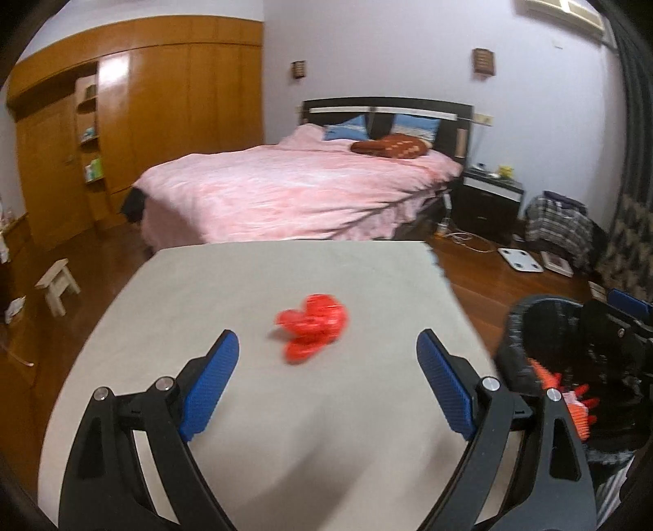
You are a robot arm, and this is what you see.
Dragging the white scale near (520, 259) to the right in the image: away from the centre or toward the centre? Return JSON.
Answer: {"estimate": "away from the centre"}
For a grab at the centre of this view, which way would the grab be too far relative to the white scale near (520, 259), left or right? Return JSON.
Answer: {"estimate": "left"}
